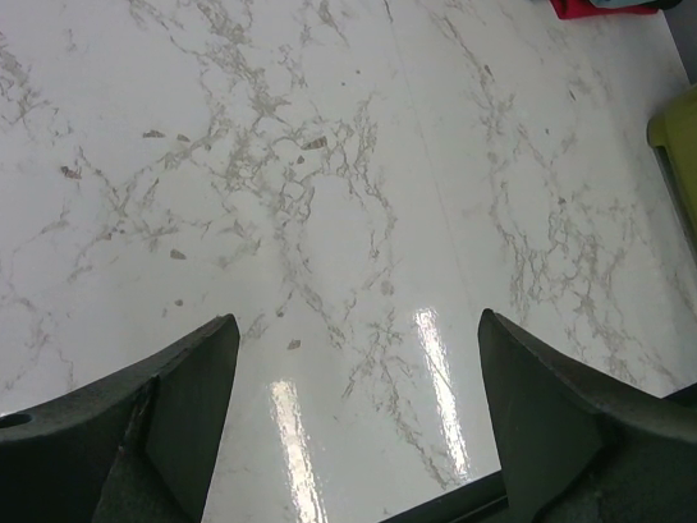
Input: Which lies at a shorter distance from the camera: the spot at column 93, row 39 or the spot at column 504, row 262?
Output: the spot at column 93, row 39
Input: distance the spot at column 178, row 408 and the spot at column 174, row 229
Report lengths in centimetres.
Output: approximately 27.3cm
Input: What's the range from the camera to the spot at column 174, row 229 (centimetres)?
Output: approximately 35.4cm
Input: camera to the spot at column 500, row 142 distance pls
Report lengths in centimetres.
Output: approximately 51.6cm
Input: Quick one: depth of the spot at column 178, row 408 (centimetres)?
Output: approximately 10.1cm
Input: Report the depth value at the spot at column 218, row 370. Report lengths in centimetres.
Output: approximately 12.9cm
Input: Find the distance between the spot at column 234, row 234 and the camera. Report lengths in centimetres.
Output: approximately 37.2cm
